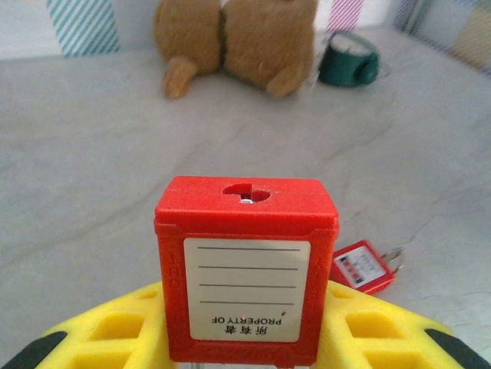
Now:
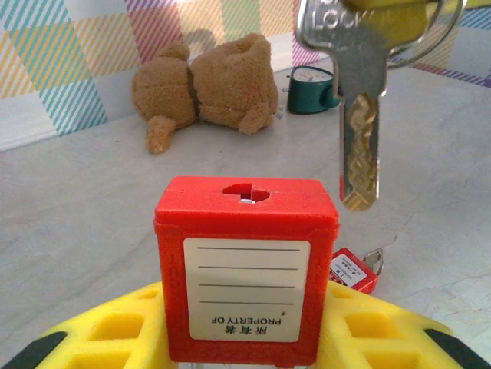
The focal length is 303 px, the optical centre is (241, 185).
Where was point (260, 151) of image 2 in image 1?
[283, 117]
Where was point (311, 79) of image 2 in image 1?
[348, 49]
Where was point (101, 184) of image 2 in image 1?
[109, 121]
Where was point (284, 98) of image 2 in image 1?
[317, 63]
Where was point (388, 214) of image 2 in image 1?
[408, 211]
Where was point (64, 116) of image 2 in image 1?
[72, 35]
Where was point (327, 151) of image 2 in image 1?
[353, 131]
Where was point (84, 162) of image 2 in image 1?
[91, 93]
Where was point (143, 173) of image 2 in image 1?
[156, 117]
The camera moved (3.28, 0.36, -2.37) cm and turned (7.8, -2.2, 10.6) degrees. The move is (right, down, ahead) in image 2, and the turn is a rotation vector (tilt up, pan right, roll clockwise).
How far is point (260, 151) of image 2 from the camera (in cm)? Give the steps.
Match in image 1: (283, 117)
Lens distortion: small
With the camera's turn undone = (283, 117) rotated by (-7.8, 2.2, -10.6) degrees = (285, 151)
Disparity in x = 285 - 260 = 25 px
Pixels from centre = 285 - 241 = 44 px
Depth = (focal length * move right - pixels from centre * move ahead) / disparity = (303 * 3.28 - 44 * (-2.37)) / 25 = (993.84 - (-104.28)) / 25 = 1098.12 / 25 = 43.9 cm
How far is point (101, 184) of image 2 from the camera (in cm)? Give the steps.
Match in image 1: (109, 121)
Lens distortion: small
With the camera's turn undone = (109, 121) rotated by (-7.8, 2.2, -10.6) degrees = (119, 187)
Disparity in x = 119 - 101 = 18 px
Pixels from centre = 119 - 241 = -122 px
Depth = (focal length * move right - pixels from centre * move ahead) / disparity = (303 * 3.28 - (-122) * (-2.37)) / 18 = (993.84 - 289.14) / 18 = 704.7 / 18 = 39.2 cm
